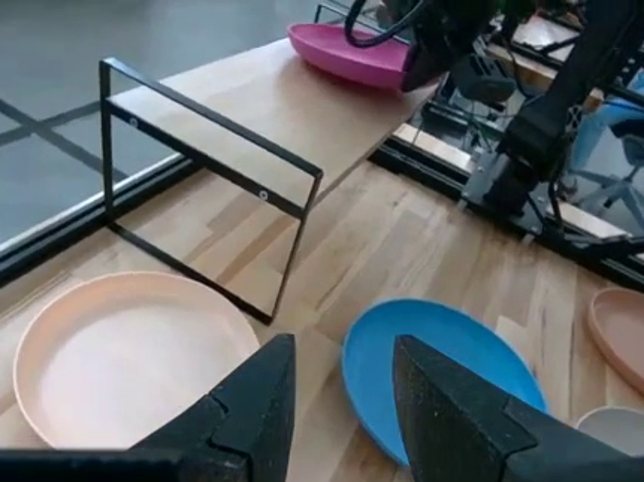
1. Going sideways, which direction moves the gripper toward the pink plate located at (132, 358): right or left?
left
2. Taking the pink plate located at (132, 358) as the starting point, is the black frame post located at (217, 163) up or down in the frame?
up
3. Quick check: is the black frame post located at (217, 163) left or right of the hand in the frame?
left
